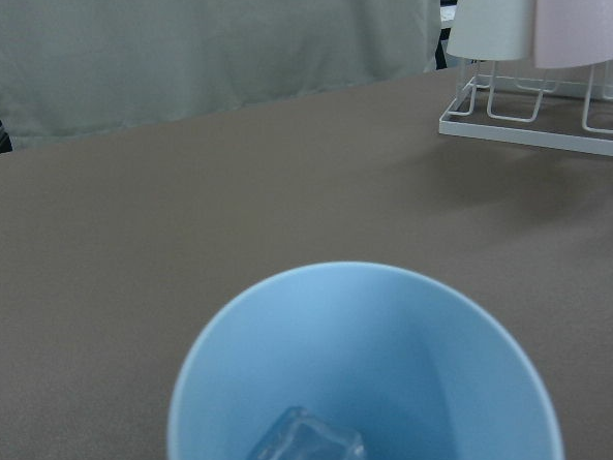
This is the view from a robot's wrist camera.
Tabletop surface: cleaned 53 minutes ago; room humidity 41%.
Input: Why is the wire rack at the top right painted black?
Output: The wire rack isn't black; it is white.
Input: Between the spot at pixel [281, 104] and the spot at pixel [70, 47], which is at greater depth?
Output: the spot at pixel [70, 47]
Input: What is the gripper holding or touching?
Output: No gripper fingers are visible, so I can't tell whether it is holding or touching anything.
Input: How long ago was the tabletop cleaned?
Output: The tabletop was cleaned 53 minutes ago.
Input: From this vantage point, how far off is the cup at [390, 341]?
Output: 15.6 centimetres
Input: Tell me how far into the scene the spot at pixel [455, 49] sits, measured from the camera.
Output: 42.4 centimetres
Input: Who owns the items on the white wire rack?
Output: The photo doesn't show who owns them, so I can't tell.
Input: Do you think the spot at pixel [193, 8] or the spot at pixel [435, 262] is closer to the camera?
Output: the spot at pixel [435, 262]
